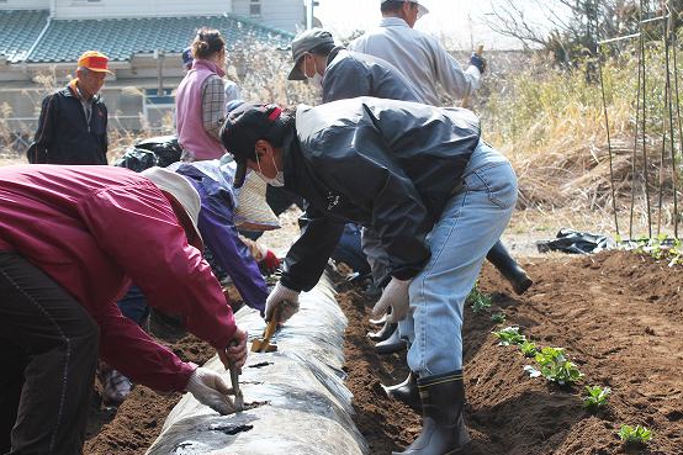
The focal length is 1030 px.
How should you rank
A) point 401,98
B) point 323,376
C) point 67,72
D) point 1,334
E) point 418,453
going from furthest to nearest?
point 67,72 > point 401,98 > point 323,376 > point 418,453 > point 1,334

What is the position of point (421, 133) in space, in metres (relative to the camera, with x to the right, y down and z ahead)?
(0.29, -0.34, 3.80)

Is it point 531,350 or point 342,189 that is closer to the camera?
point 342,189

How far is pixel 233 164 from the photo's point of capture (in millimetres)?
5959

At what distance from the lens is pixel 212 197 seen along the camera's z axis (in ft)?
16.5

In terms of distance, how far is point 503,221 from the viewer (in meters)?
4.04

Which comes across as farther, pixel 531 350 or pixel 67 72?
pixel 67 72

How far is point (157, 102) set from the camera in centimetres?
2275

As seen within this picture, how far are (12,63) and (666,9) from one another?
19.7 meters

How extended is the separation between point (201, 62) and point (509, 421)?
3603 mm

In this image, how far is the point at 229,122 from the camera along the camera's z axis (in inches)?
148

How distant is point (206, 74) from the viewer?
265 inches

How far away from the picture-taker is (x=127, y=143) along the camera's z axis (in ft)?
44.0

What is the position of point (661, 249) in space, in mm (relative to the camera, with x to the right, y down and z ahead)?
(2439, 169, 7857)

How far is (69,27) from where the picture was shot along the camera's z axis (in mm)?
27084

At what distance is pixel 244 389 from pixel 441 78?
312 centimetres

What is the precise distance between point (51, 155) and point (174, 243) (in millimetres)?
4150

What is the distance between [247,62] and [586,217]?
23.3 feet

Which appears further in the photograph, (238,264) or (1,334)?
(238,264)

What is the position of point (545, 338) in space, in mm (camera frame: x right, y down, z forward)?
(1059, 576, 5356)

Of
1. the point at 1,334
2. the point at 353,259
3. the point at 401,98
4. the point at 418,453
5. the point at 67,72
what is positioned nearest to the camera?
the point at 1,334

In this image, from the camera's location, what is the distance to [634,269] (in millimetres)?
7707

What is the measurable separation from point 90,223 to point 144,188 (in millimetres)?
234
